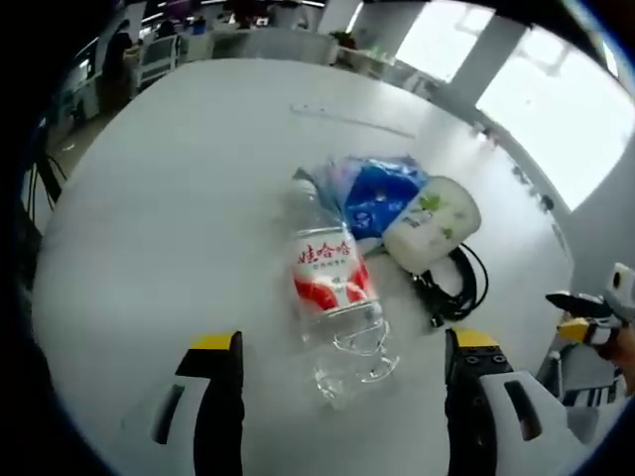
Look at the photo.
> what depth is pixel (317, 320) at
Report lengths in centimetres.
11.3 cm
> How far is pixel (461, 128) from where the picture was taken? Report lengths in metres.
0.823 m
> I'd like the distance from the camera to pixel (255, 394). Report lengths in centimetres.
11.2 cm
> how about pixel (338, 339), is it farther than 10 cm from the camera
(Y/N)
Y
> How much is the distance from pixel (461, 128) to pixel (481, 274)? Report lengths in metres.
0.951 m
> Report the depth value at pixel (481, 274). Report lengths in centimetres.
25.4 cm
